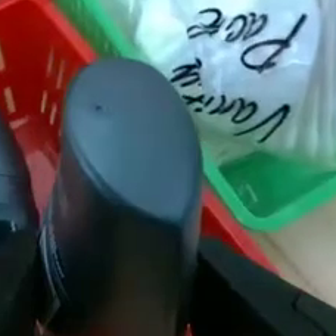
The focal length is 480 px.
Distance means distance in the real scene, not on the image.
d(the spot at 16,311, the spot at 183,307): 2.8 cm.
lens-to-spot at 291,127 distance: 15.7 cm.
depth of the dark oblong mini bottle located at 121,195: 6.5 cm.
